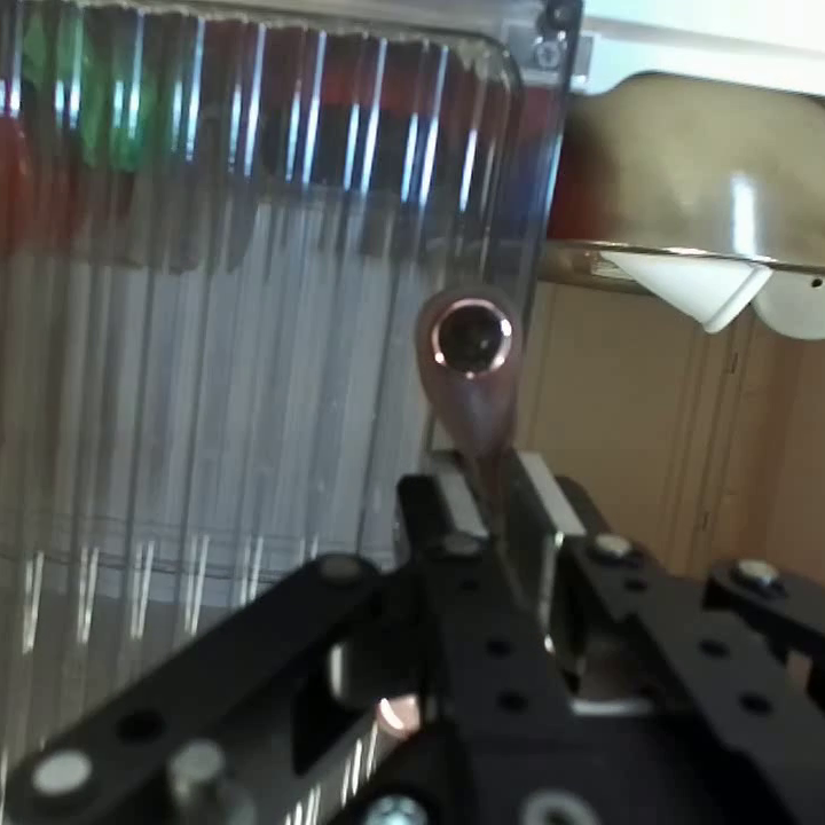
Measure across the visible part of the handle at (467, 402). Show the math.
True size ≈ 1.8 cm
Edge pixels: (428, 399), (515, 407)
Size in the image = √((515 − 428)² + (407 − 399)²) = 87 px
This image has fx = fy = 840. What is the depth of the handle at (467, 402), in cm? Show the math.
Depth = focal length × true size / size in the image = 840 × 1.8 / 87 = 17.4 cm
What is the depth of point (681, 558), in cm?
48.5
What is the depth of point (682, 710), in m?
0.092
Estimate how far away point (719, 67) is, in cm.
16.8
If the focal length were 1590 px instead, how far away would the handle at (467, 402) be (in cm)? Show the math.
Depth = focal length × true size / size in the image = 1590 × 1.8 / 87 = 32.9 cm
